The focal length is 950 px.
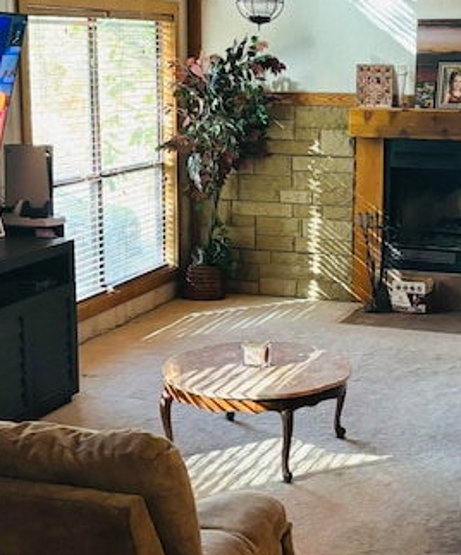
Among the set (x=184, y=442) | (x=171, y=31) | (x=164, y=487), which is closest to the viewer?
(x=164, y=487)

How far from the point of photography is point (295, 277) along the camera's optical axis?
276 inches

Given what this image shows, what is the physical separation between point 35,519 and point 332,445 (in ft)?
8.13

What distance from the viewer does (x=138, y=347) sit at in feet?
19.5

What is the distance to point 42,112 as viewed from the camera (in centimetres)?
547

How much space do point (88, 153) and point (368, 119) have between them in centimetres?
191

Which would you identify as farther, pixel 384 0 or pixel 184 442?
pixel 384 0

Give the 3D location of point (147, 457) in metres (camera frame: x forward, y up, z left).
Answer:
(2.14, -0.39, 0.18)

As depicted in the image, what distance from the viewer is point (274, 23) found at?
21.9ft

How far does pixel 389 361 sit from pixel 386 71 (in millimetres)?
2081

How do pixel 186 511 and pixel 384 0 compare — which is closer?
pixel 186 511

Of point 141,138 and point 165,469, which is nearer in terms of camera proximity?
point 165,469

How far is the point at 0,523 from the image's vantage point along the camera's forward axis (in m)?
2.19

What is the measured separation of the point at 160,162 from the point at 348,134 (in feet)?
4.48

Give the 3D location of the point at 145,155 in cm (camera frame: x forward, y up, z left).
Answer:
(666, 86, 60)

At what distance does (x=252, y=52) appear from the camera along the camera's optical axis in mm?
6526

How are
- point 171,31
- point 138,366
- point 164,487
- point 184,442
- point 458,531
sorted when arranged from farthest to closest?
point 171,31 → point 138,366 → point 184,442 → point 458,531 → point 164,487

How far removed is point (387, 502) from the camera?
388 cm

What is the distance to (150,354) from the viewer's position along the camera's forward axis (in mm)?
5794

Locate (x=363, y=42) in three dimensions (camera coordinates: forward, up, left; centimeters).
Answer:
(648, 166, -94)

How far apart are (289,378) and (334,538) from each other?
0.72 meters

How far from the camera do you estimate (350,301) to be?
22.6 ft

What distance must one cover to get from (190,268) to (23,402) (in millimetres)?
2411
